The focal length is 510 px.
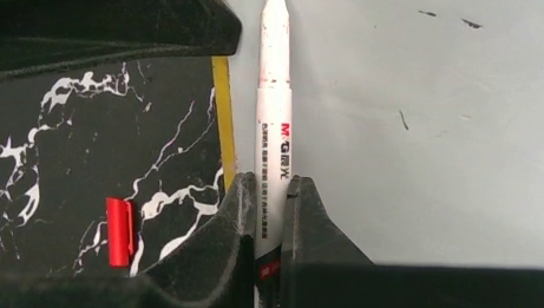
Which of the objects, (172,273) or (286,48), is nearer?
(172,273)

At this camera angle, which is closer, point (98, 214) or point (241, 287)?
point (241, 287)

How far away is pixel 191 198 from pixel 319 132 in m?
0.156

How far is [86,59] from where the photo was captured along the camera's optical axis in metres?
0.144

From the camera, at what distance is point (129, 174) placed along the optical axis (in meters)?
0.334

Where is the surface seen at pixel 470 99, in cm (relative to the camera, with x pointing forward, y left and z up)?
(14.3, -5.7, 1.6)

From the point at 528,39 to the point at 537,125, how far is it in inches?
1.05

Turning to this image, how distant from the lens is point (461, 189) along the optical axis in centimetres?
16.6

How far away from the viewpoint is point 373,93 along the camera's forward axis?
6.30 inches

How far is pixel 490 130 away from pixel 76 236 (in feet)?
0.903

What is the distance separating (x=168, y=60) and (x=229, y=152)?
0.155 meters

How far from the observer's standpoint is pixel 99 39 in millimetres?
146

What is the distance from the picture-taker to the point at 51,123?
353mm

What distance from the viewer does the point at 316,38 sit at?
15.4cm

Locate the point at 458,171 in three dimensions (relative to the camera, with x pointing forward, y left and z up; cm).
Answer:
(16.2, -6.0, -0.6)

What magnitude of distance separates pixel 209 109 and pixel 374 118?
17.6 cm

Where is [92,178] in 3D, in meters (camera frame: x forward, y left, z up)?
(0.340, 0.115, -0.016)

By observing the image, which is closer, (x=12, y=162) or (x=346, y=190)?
(x=346, y=190)

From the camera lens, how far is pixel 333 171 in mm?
196

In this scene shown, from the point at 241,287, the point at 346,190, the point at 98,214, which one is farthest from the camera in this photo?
the point at 98,214

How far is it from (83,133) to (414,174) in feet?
0.806

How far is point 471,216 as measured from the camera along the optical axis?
0.565ft

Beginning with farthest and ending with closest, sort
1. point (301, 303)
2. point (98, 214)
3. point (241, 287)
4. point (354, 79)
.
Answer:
point (98, 214)
point (354, 79)
point (241, 287)
point (301, 303)
